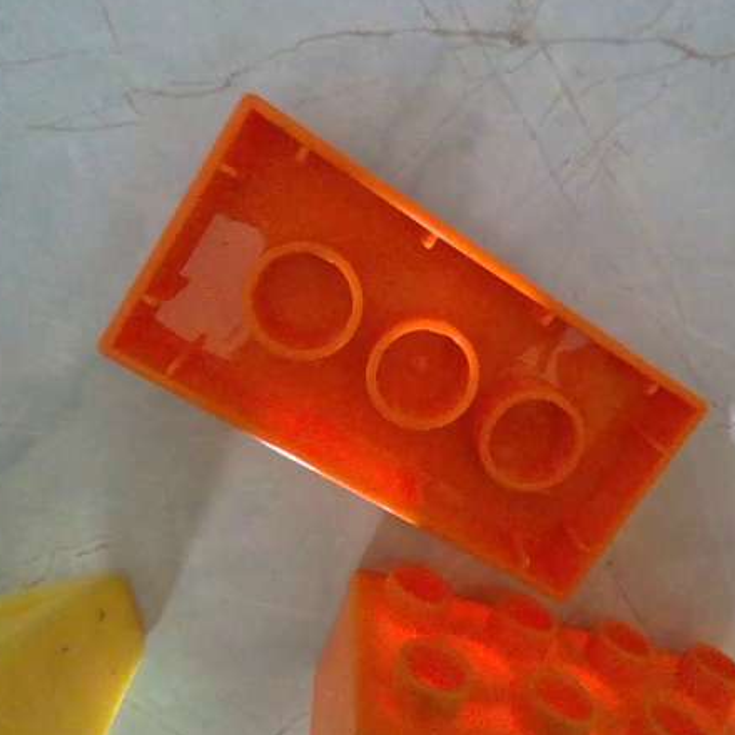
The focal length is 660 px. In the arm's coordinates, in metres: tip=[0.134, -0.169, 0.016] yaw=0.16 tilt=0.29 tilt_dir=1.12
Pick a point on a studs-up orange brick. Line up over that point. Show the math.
Studs-up orange brick: pixel (540, 677)
Spot straight below the gripper: (451, 604)
Gap right in the image ≈ 0.008 m
Gap up in the image ≈ 0.001 m
Image right, in the arm's axes = (cos(yaw), sin(yaw)) = (cos(0.16), sin(0.16)) = (0.987, 0.159)
Image up, in the arm's axes = (-sin(yaw), cos(yaw)) = (-0.159, 0.987)
Move = gap right × image right + gap up × image up = 0.008 × (0.987, 0.159) + 0.001 × (-0.159, 0.987) = (0.008, 0.002) m
Goal = tip + move = (0.134, -0.169) + (0.008, 0.002) = (0.142, -0.167) m
Distance to move = √(0.008² + 0.002²) = 0.008 m
Lined up to begin with (within 0.02 m)? 0.008 < 0.02, so yes
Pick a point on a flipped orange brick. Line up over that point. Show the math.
Flipped orange brick: pixel (408, 373)
Spot straight below the gripper: (451, 604)
Gap right in the image ≈ -0.006 m
Gap up in the image ≈ 0.035 m
Image right, in the arm's axes = (cos(yaw), sin(yaw)) = (cos(0.16), sin(0.16)) = (0.987, 0.159)
Image up, in the arm's axes = (-sin(yaw), cos(yaw)) = (-0.159, 0.987)
Move = gap right × image right + gap up × image up = -0.006 × (0.987, 0.159) + 0.035 × (-0.159, 0.987) = (-0.011, 0.034) m
Goal = tip + move = (0.134, -0.169) + (-0.011, 0.034) = (0.123, -0.135) m
Distance to move = √((-0.011)² + 0.034²) = 0.036 m
Lined up to begin with (within 0.02 m)? 0.036 ≥ 0.02, so no
